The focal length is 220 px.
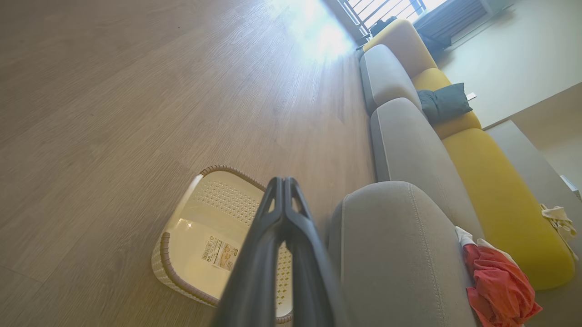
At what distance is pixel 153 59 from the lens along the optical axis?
641 millimetres

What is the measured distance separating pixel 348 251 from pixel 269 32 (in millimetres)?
1212

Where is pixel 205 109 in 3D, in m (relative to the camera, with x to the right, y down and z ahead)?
(-0.261, -0.147, 0.693)

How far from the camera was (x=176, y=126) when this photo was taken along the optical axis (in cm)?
59.5

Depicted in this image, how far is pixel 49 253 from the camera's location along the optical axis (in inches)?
12.82

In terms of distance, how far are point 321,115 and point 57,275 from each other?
44.99 inches

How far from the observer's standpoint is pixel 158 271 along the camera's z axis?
0.37 m

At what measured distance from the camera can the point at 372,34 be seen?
275.2cm

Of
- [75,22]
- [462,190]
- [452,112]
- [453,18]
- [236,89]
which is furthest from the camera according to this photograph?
[453,18]

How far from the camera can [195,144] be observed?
1.999ft

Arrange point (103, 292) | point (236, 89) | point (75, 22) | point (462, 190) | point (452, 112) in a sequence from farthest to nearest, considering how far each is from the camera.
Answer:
point (452, 112), point (462, 190), point (236, 89), point (75, 22), point (103, 292)

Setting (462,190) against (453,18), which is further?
(453,18)

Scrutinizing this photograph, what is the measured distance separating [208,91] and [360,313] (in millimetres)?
759

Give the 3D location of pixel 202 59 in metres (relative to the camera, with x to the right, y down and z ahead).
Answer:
(-0.311, -0.350, 0.790)

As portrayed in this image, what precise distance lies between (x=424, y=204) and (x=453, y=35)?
310.1 centimetres

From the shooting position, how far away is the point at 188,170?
560 mm

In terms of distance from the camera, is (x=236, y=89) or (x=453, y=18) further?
(x=453, y=18)

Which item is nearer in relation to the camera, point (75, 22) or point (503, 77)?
point (75, 22)

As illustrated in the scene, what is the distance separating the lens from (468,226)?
0.94 m

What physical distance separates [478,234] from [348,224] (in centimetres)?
76.2

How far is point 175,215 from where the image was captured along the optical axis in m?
0.34

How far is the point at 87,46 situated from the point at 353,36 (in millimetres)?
3166

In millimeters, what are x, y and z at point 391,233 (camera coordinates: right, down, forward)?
(263, 199, 570)
